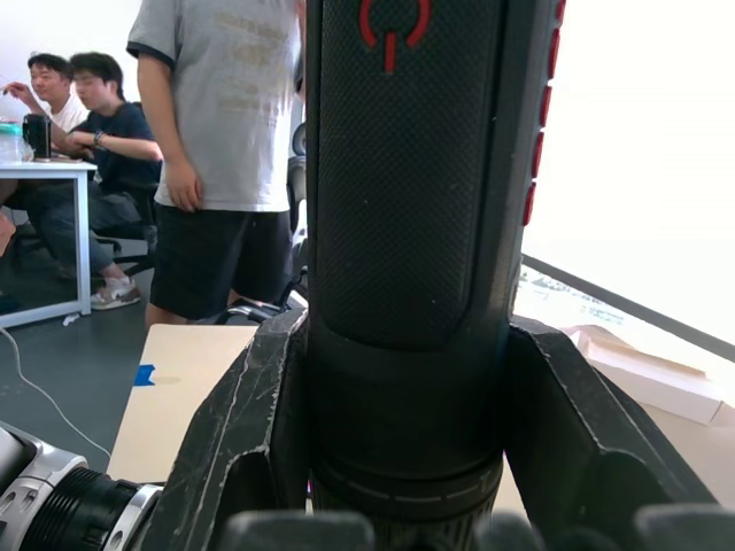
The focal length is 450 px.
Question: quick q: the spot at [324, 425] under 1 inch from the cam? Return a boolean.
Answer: false

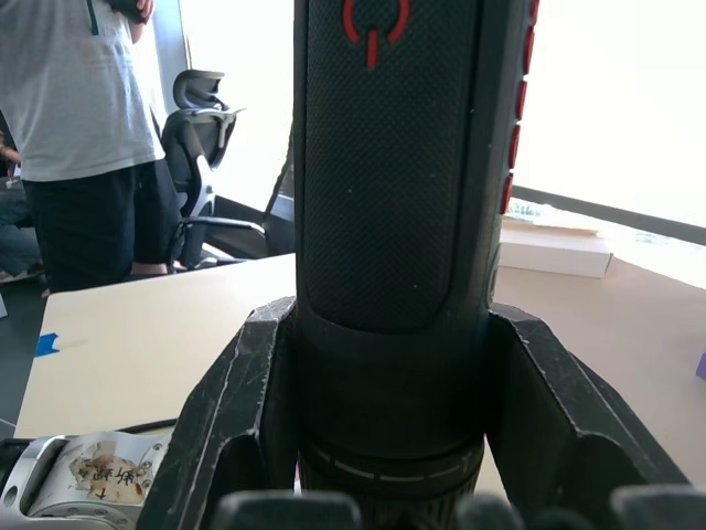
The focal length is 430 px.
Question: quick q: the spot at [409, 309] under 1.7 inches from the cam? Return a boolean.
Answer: false

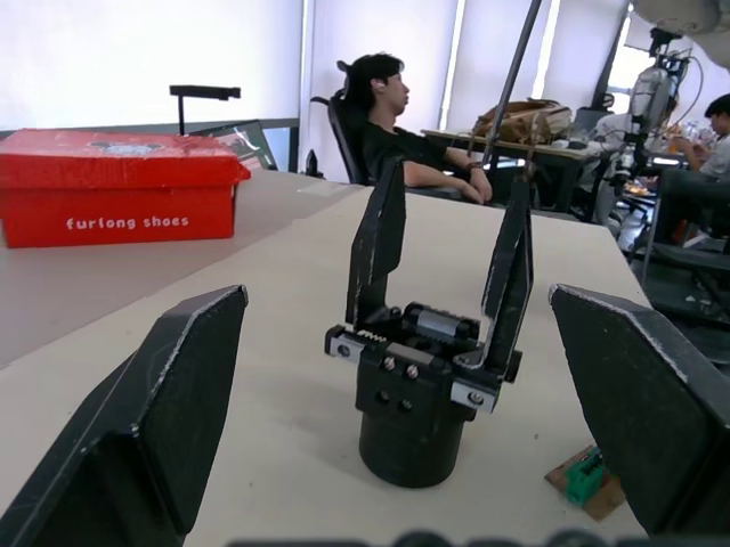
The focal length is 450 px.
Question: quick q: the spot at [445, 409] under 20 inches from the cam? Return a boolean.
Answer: true

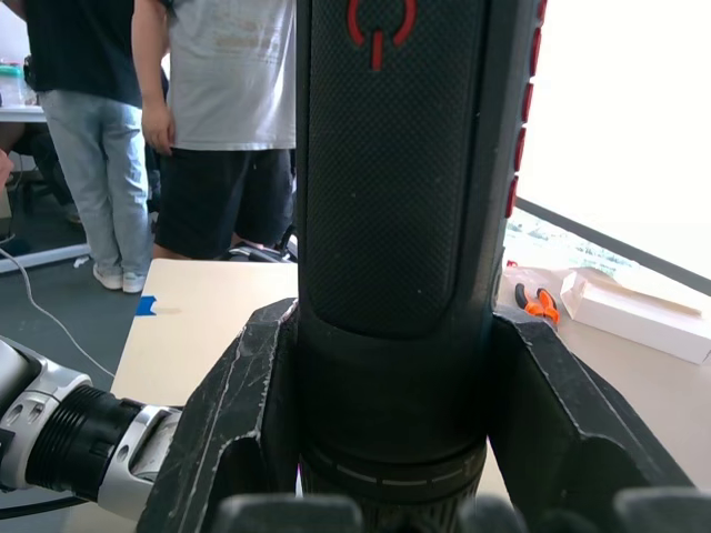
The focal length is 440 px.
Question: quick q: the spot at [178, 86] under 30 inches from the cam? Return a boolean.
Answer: false

